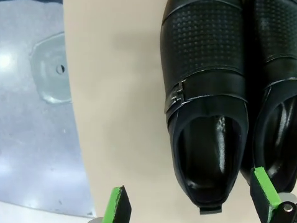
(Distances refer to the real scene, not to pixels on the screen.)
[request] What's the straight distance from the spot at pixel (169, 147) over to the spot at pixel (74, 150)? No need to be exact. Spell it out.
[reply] one hundred nineteen centimetres
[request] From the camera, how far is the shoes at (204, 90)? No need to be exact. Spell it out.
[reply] eighteen centimetres
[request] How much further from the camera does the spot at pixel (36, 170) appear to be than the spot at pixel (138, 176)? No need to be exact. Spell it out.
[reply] one hundred sixteen centimetres
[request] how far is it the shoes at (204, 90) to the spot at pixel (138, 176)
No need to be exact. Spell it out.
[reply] eighteen centimetres
